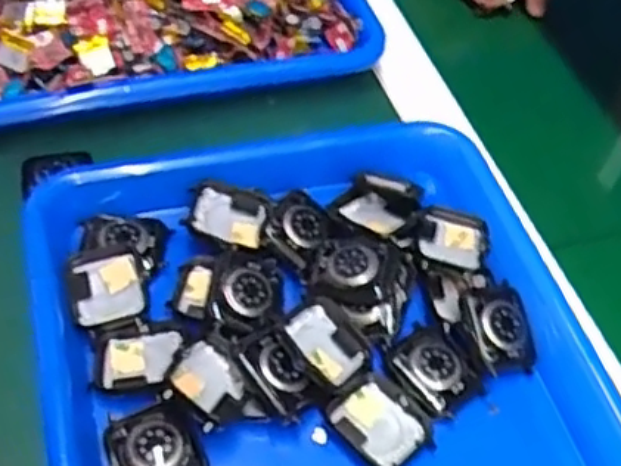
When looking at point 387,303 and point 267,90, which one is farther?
point 267,90

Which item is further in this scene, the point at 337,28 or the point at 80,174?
the point at 337,28

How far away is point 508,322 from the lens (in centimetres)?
40.4

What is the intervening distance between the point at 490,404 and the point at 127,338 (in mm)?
176

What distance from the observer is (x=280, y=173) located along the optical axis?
462 mm

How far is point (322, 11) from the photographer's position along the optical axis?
0.53 meters

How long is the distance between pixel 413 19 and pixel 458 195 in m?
0.20

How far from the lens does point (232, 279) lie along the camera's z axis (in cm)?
40.2

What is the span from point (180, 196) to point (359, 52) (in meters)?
0.15

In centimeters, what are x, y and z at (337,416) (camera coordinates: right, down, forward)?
(1.2, 8.4, 37.9)

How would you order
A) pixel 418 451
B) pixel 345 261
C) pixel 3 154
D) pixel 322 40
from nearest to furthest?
pixel 418 451 < pixel 345 261 < pixel 3 154 < pixel 322 40

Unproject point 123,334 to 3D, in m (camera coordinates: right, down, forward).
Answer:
(-0.090, 0.048, 0.395)

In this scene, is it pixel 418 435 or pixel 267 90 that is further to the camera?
pixel 267 90

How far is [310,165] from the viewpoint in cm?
46.5

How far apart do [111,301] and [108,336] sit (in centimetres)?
1.8

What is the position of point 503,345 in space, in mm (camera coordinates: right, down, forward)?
(93, 54, 399)

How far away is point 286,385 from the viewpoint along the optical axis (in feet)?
1.23

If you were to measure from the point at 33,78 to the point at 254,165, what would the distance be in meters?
0.14

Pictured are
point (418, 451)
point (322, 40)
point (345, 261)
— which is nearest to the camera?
point (418, 451)

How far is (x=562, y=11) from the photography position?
2.660 feet

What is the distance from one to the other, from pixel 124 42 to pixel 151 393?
0.22 meters

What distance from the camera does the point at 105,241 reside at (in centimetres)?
42.2

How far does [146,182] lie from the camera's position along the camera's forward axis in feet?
1.45
